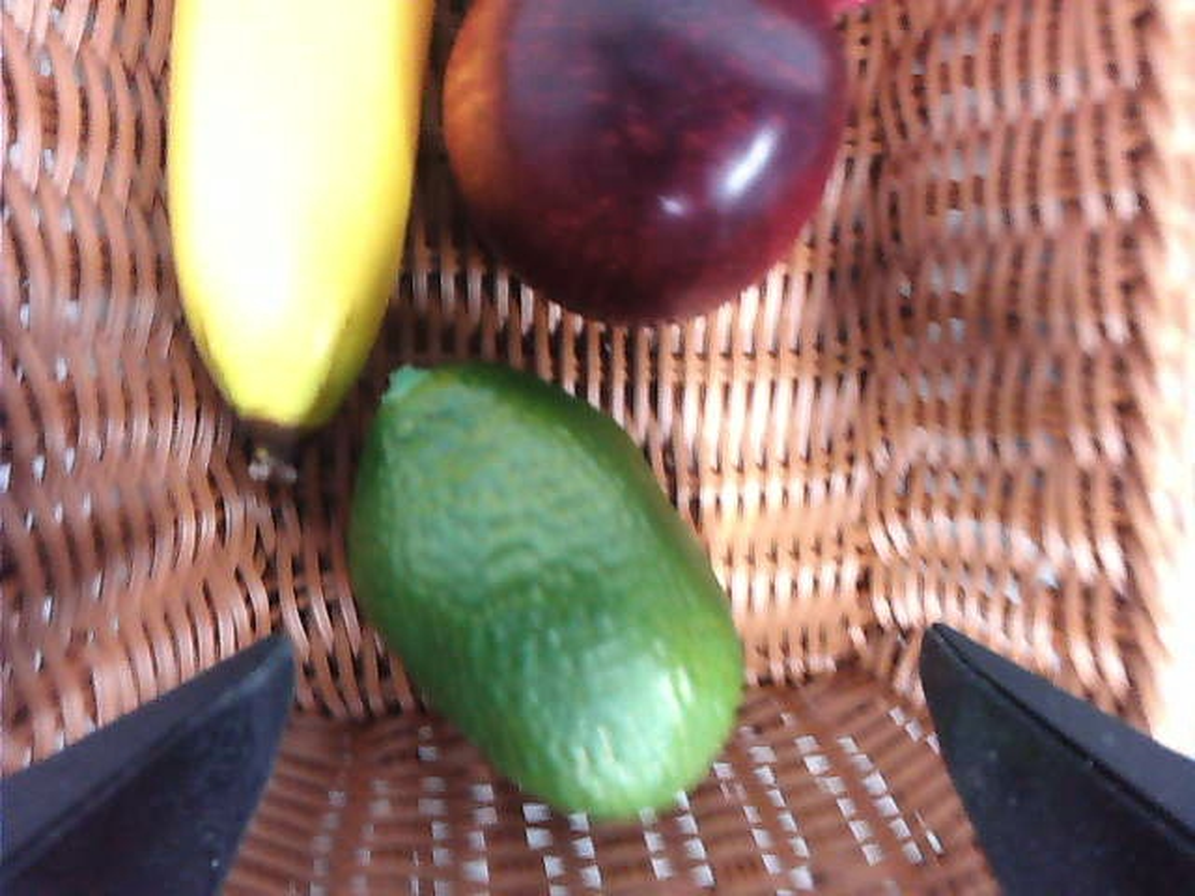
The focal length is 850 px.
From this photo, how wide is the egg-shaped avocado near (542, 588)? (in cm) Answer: around 5.3 centimeters
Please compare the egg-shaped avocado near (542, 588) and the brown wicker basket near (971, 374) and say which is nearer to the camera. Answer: the egg-shaped avocado
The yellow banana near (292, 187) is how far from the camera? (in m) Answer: around 0.134 meters
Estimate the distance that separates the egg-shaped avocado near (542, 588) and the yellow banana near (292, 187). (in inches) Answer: around 2.9 inches
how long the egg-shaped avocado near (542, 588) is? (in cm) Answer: around 8.7 centimeters
